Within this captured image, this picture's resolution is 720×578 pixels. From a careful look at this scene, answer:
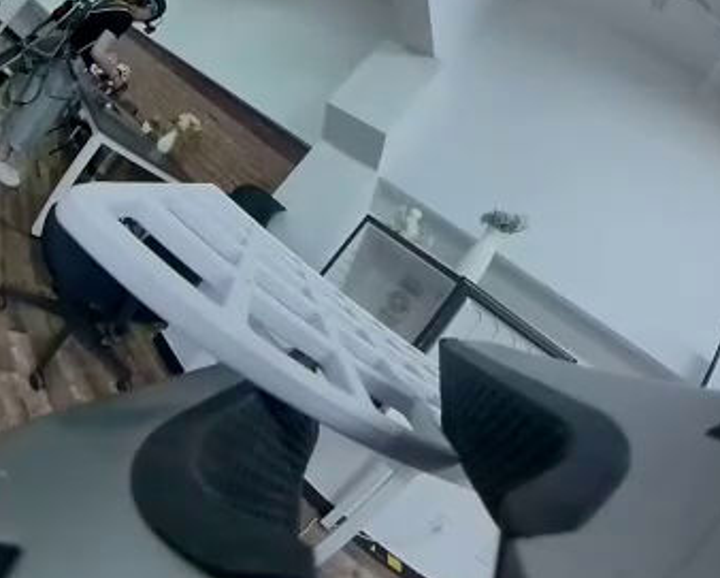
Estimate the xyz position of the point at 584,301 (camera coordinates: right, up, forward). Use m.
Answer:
(0.892, -0.098, 1.163)

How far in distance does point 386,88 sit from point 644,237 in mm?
1355

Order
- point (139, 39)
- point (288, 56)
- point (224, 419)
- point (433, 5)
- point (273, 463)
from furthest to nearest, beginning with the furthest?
point (139, 39) > point (288, 56) > point (433, 5) > point (273, 463) > point (224, 419)

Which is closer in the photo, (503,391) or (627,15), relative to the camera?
(503,391)

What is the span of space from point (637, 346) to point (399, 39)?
182.2 cm

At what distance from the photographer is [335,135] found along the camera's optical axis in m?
1.466

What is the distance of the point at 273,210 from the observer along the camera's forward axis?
1.435 metres

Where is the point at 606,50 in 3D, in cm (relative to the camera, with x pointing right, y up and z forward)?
(138.0, 120.7, 114.9)

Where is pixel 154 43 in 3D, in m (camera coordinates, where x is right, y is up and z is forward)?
(-2.253, 2.397, 2.389)

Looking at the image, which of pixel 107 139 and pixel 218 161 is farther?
pixel 218 161

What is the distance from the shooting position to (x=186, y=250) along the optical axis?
0.086 meters

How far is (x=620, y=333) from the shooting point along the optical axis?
110.9 cm

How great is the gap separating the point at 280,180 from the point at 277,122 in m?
0.357

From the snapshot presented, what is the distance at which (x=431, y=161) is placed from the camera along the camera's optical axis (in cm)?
137.3

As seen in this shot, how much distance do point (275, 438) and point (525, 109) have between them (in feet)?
5.498

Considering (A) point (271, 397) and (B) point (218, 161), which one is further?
(B) point (218, 161)

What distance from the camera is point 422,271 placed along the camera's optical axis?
3.439 ft

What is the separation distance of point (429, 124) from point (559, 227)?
30.32 inches

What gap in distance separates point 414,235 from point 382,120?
623 mm

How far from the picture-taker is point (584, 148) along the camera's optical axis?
1175mm

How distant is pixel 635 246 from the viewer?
43.46 inches

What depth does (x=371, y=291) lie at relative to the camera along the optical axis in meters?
1.210

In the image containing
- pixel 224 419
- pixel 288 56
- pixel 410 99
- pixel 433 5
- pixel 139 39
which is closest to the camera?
pixel 224 419
